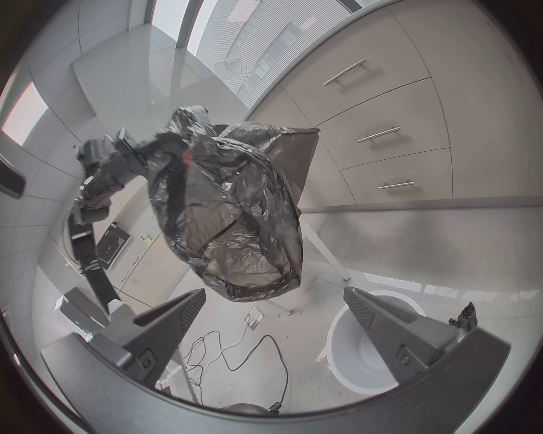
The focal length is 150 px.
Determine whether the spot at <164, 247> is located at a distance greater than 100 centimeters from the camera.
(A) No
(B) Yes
B
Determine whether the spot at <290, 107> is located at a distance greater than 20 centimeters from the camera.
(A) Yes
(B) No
A
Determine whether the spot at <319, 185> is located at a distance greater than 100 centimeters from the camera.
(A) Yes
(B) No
B
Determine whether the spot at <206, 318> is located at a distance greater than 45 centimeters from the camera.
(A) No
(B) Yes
B
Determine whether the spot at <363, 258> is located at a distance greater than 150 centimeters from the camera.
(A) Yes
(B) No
B
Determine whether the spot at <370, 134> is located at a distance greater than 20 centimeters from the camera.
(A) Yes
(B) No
A
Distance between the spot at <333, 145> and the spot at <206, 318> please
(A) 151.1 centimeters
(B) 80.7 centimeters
A
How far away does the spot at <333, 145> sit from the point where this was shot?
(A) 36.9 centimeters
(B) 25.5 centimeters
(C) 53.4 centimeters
C
